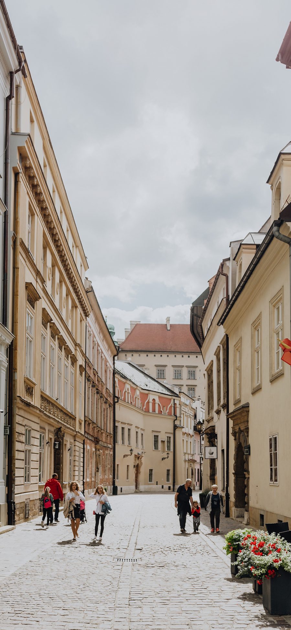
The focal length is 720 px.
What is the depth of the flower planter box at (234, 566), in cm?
1127.3
